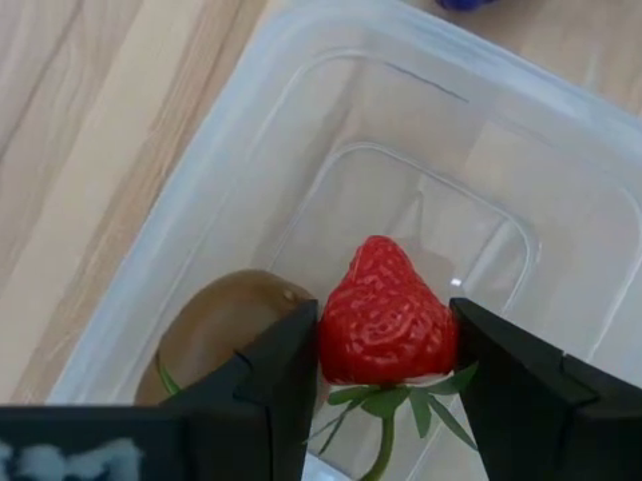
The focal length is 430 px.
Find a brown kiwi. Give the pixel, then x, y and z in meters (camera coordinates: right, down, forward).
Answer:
(213, 328), at (-0.029, 0.024, 0.118)

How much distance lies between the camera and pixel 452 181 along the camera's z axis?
151mm

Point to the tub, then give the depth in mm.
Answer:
[607, 201], 144 mm

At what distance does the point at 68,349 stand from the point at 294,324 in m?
0.122

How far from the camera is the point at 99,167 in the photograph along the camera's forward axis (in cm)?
17.0

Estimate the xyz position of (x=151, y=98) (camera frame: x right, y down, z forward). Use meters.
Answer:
(-0.065, -0.055, 0.169)

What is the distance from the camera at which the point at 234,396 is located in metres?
0.060

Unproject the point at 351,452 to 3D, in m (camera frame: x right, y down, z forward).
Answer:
(0.011, 0.074, 0.151)

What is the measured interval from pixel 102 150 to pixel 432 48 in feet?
0.428

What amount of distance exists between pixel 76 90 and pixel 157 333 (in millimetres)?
100

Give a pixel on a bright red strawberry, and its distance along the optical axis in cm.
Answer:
(388, 318), 9.0 cm

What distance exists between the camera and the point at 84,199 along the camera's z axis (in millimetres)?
170

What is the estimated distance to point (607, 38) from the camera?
14.7 cm

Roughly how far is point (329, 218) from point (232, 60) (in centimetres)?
7.1

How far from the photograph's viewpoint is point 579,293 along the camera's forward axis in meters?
0.143

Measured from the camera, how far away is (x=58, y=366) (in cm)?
16.7

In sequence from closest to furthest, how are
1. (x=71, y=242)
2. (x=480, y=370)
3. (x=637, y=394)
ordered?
(x=637, y=394) → (x=480, y=370) → (x=71, y=242)

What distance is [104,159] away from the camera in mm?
170

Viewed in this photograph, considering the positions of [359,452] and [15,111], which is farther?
[15,111]

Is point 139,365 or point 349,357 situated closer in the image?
point 349,357
